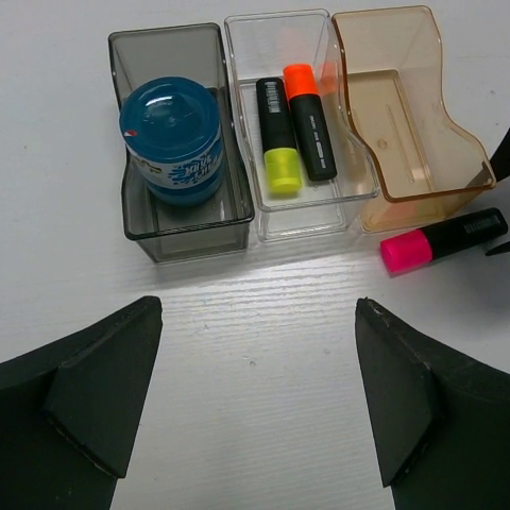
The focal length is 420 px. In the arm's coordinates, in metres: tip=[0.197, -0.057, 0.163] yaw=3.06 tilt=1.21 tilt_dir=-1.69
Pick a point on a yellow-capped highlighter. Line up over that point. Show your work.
Yellow-capped highlighter: at (281, 154)
Going straight down, the gripper lands at: (243, 353)
Gap right in the picture ≈ 0.025 m
Gap up in the picture ≈ 0.151 m
Picture right, in the arm's axes = (cos(yaw), sin(yaw)) = (cos(3.06), sin(3.06)) = (-0.997, 0.082)
Picture up, in the arm's axes = (-sin(yaw), cos(yaw)) = (-0.082, -0.997)
Move = gap right · picture right + gap up · picture up = 0.025 · (-0.997, 0.082) + 0.151 · (-0.082, -0.997) = (-0.037, -0.148) m
Target = tip + move = (0.197, -0.057) + (-0.037, -0.148) = (0.160, -0.205) m
Distance to move = √((-0.037)² + (-0.148)²) = 0.153 m
Lined up to begin with (within 0.02 m)? 0.153 ≥ 0.02, so no
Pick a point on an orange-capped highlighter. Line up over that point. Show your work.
Orange-capped highlighter: at (306, 108)
Going straight down, the gripper lands at: (243, 353)
Gap right in the picture ≈ 0.046 m
Gap up in the picture ≈ 0.194 m
Picture right, in the arm's axes = (cos(yaw), sin(yaw)) = (cos(3.06), sin(3.06)) = (-0.997, 0.082)
Picture up, in the arm's axes = (-sin(yaw), cos(yaw)) = (-0.082, -0.997)
Move = gap right · picture right + gap up · picture up = 0.046 · (-0.997, 0.082) + 0.194 · (-0.082, -0.997) = (-0.062, -0.190) m
Target = tip + move = (0.197, -0.057) + (-0.062, -0.190) = (0.135, -0.247) m
Distance to move = √((-0.062)² + (-0.190)²) = 0.200 m
Lined up to begin with (within 0.02 m)? 0.200 ≥ 0.02, so no
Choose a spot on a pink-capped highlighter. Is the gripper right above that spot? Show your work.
Pink-capped highlighter: at (420, 247)
Going straight down, the gripper lands at: (243, 353)
Gap right in the picture ≈ 0.130 m
Gap up in the picture ≈ 0.078 m
Picture right, in the arm's axes = (cos(yaw), sin(yaw)) = (cos(3.06), sin(3.06)) = (-0.997, 0.082)
Picture up, in the arm's axes = (-sin(yaw), cos(yaw)) = (-0.082, -0.997)
Move = gap right · picture right + gap up · picture up = 0.130 · (-0.997, 0.082) + 0.078 · (-0.082, -0.997) = (-0.136, -0.067) m
Target = tip + move = (0.197, -0.057) + (-0.136, -0.067) = (0.061, -0.124) m
Distance to move = √((-0.136)² + (-0.067)²) = 0.152 m
Lined up (within 0.02 m)? 0.152 ≥ 0.02, so no
